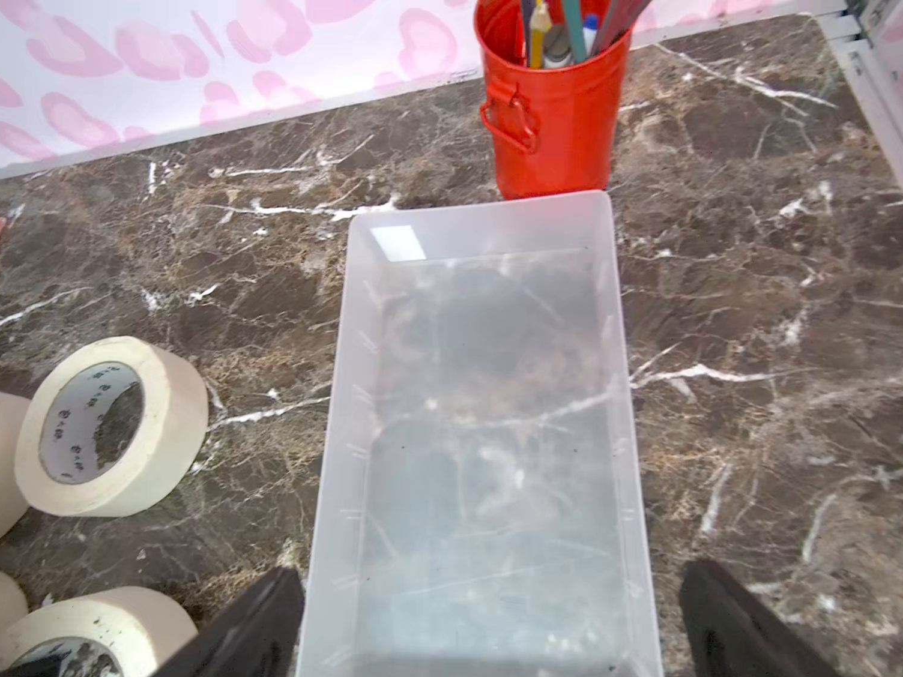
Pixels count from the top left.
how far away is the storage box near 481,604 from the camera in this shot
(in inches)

9.5 inches

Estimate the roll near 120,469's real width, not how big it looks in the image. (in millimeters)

121 millimeters

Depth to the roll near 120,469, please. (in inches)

10.4 inches

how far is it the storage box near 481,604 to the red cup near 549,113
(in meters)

0.275 meters

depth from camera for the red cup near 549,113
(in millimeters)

238 millimeters

